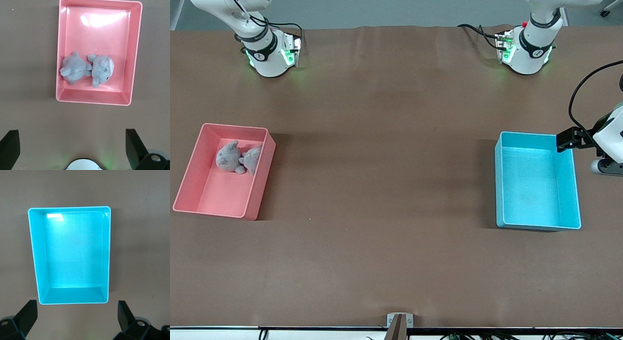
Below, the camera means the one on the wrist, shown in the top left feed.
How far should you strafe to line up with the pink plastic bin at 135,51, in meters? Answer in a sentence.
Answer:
The left/right gap between the gripper fingers and the pink plastic bin at 135,51 measures 0.170 meters to the right.
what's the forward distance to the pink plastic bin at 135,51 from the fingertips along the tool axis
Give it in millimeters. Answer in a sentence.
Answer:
The axial distance from the jaws to the pink plastic bin at 135,51 is 389 millimeters.
